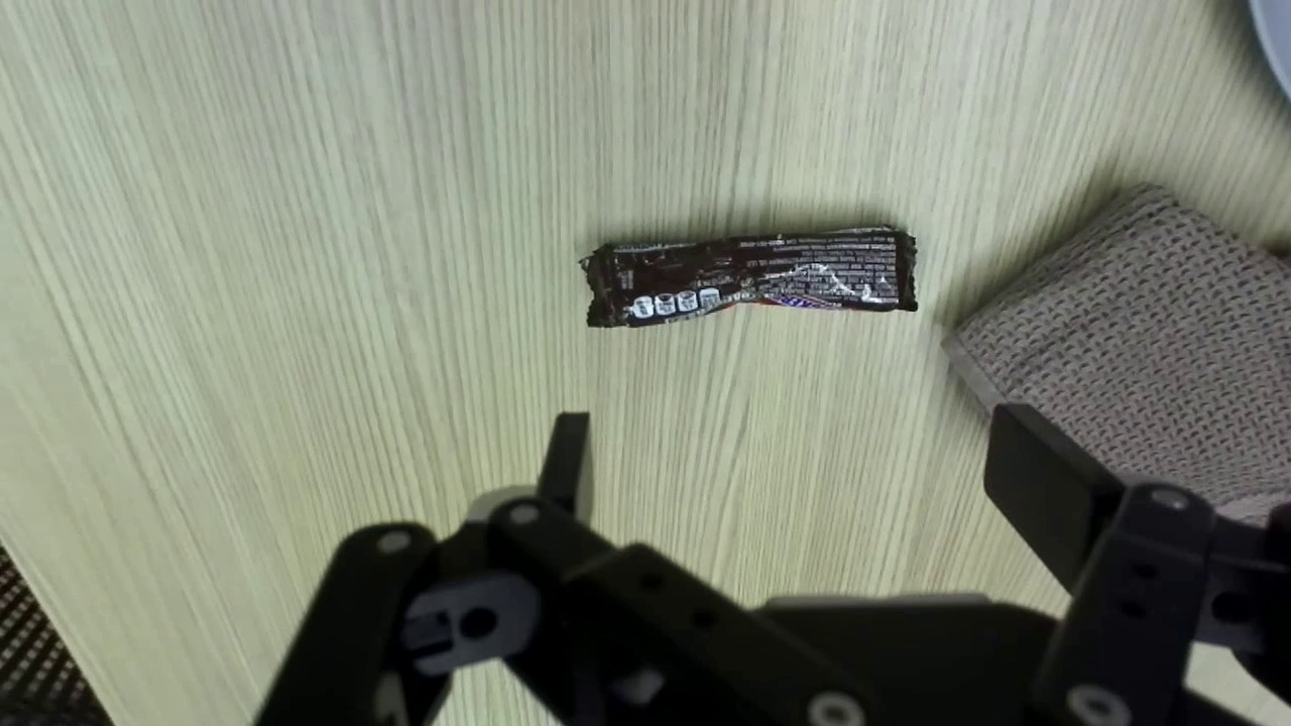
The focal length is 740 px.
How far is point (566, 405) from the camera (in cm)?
34.4
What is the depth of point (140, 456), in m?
0.376
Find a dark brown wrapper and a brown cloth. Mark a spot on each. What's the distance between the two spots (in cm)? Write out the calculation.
Dark brown wrapper: at (827, 270), depth: about 27.1 cm
Brown cloth: at (1132, 339), depth: about 26.8 cm
Difference across the image: about 11.3 cm
Depth difference = 27.1 - 26.8 = 0.3 cm
Total distance = sqrt(difference across the image^2 + depth difference^2) = sqrt(11.3^2 + 0.3^2) = 11.3 cm
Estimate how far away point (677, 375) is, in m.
0.332
